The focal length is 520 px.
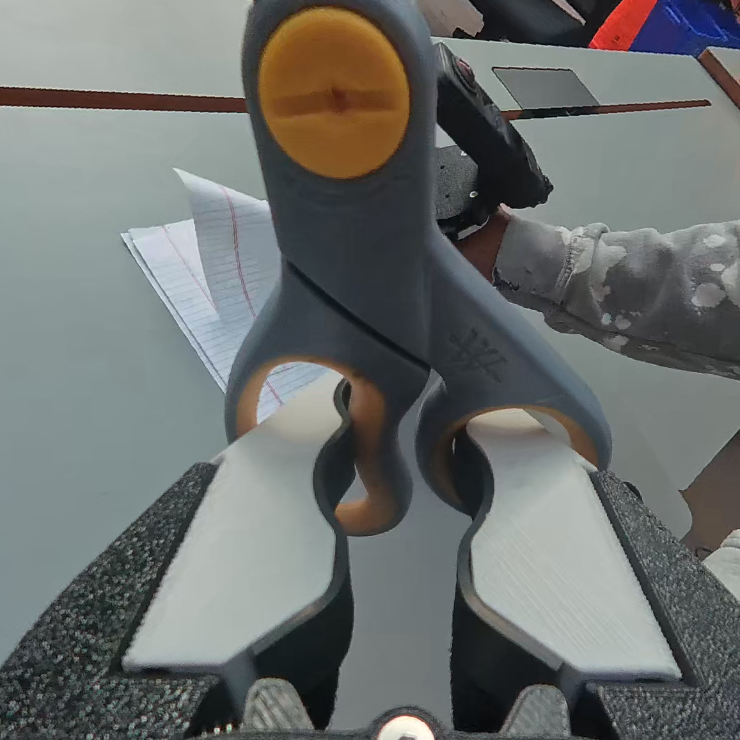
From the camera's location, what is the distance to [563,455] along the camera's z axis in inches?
3.72

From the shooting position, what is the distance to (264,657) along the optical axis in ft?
0.205

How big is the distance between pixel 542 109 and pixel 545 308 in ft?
2.114

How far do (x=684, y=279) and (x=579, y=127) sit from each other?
68.2cm

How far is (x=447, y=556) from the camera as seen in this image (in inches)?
15.41

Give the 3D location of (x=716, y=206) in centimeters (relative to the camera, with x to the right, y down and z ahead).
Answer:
(68.9, -31.8, 100.4)

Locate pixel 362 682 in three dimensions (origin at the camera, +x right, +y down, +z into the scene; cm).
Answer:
(-0.4, 20.8, 32.4)

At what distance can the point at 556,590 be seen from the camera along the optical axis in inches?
2.68

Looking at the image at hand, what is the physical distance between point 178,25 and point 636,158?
781mm

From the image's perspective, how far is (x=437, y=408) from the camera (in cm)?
10.7

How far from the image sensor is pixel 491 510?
0.272 ft

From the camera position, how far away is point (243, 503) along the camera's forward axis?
0.087 meters

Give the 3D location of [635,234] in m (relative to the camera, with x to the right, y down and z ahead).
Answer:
(0.203, -0.100, 0.387)

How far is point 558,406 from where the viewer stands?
0.330 feet

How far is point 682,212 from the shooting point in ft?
3.021
